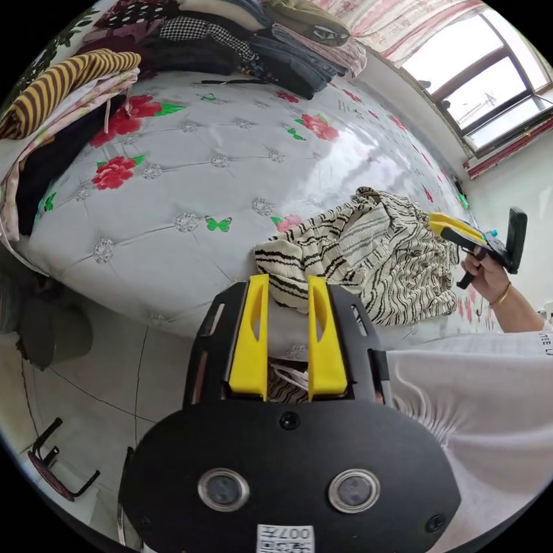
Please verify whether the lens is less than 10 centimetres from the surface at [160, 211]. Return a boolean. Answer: False
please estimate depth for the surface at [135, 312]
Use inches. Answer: 8.2 inches.
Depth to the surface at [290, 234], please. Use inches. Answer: 12.0 inches.
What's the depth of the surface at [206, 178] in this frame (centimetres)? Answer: 29.5 centimetres.
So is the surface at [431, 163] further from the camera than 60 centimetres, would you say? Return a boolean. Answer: True
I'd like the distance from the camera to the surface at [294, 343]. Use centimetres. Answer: 26.8 centimetres.
